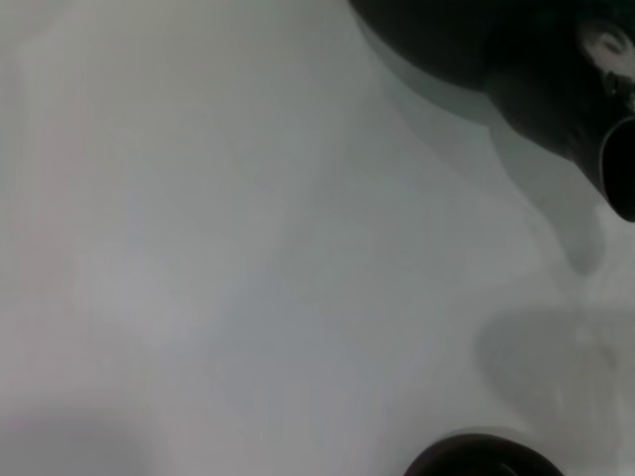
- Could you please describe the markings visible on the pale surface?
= The pale surface is mostly plain, with soft grey shadows across it.
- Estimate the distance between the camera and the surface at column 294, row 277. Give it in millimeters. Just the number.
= 189
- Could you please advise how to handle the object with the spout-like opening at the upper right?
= Grip it gently and keep it level.
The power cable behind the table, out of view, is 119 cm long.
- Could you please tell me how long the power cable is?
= 119 cm
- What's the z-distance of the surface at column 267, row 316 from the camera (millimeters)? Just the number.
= 186
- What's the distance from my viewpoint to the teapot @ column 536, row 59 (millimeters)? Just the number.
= 135
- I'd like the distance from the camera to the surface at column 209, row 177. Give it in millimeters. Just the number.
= 192
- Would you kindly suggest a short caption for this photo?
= Two dark objects sit near the edges of a pale, mostly empty surface.
